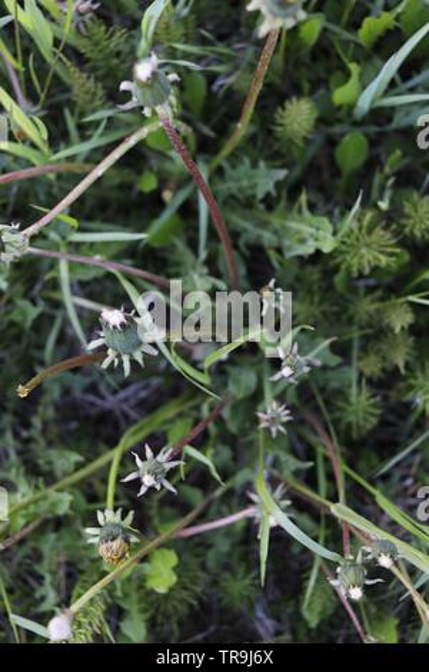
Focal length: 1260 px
The green leaf @ column 162, row 345 lies at roughly 52.7cm from the camera.
Along the camera's viewing axis, the spiky green plant @ column 366, row 246 is 57.8cm out.
Looking through the camera, the hairy stem @ column 205, row 195 is about 51.9cm away.
The camera is separated from point column 59, row 458 by 60.6cm.
The distance from the spiky green plant @ column 366, row 246 to the hairy stem @ column 205, row 195 is 9.6cm.
The scene depth at point column 242, row 219 is 61.1cm.
The actual distance between point column 16, row 501 and the green leaf @ column 162, row 345 is close to 11.7cm.
